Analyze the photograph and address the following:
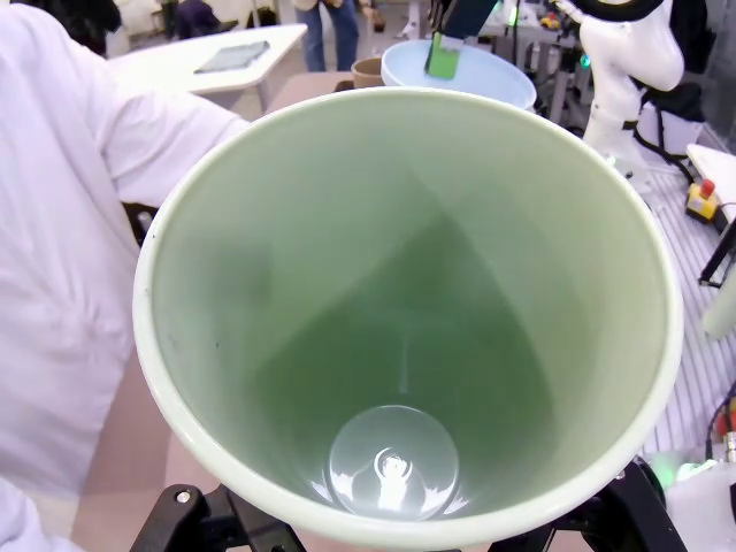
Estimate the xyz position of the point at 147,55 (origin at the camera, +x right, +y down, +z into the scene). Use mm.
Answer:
(-900, -926, 1364)

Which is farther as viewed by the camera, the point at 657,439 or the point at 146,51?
the point at 146,51

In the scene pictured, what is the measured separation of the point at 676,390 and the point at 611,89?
62.0 centimetres

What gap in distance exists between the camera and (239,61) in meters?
1.14

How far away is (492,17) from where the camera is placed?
196.0 centimetres

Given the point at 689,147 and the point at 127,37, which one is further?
the point at 127,37

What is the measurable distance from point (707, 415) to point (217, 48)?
172.4 centimetres

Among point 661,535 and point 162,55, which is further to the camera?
point 162,55

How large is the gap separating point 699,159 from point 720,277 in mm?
424

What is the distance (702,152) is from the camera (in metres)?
0.90

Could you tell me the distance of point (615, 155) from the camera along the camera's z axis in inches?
31.79

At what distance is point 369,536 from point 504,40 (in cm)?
250.3

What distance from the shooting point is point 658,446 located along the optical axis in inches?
19.45

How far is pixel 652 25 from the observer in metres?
0.54

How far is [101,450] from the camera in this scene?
0.39m

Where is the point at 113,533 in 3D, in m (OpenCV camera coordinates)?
(-0.271, 0.267, 0.328)

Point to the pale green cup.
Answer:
[404, 312]

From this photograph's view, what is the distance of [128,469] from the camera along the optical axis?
1.238ft
